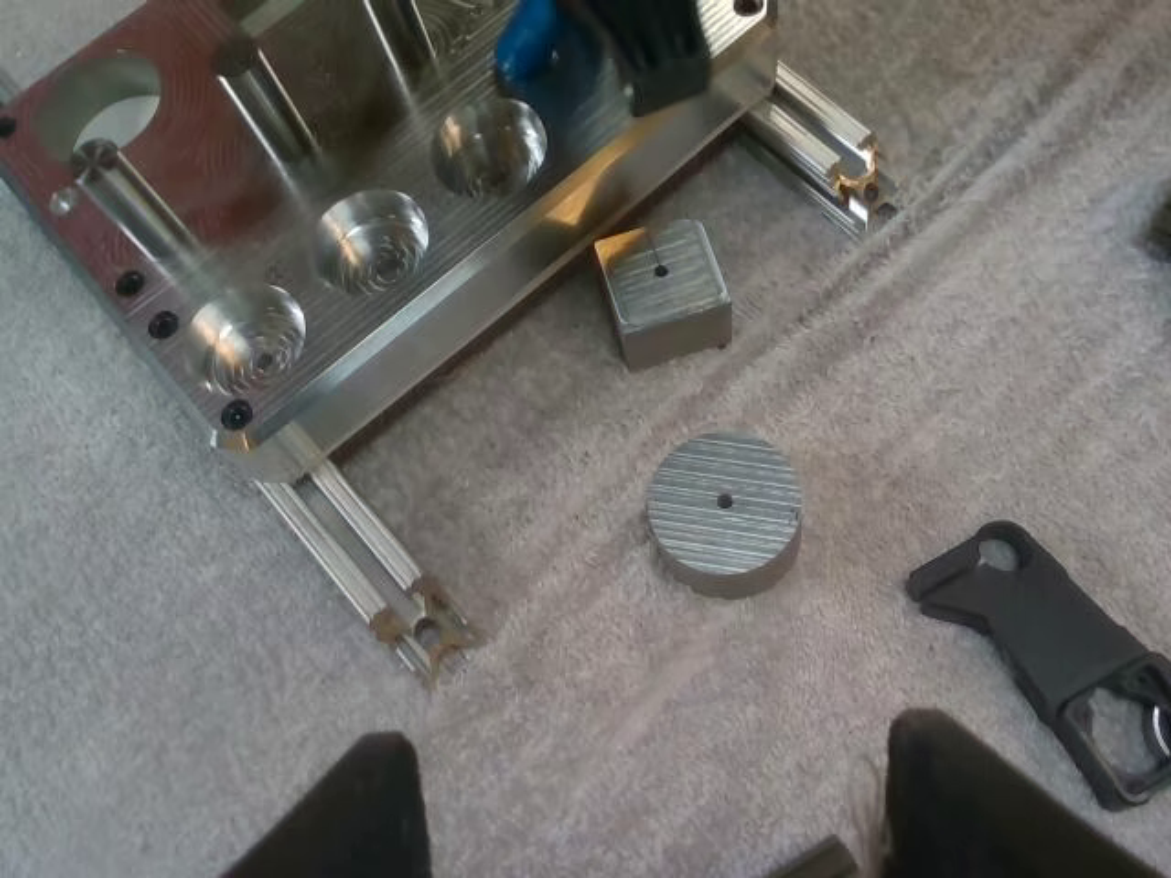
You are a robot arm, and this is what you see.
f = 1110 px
Determine the physical width of the round metal disc. -> Roughly 4.7 cm.
Work out how far the blue cylinder is from the camera's viewpoint. -> Roughly 38.2 cm.
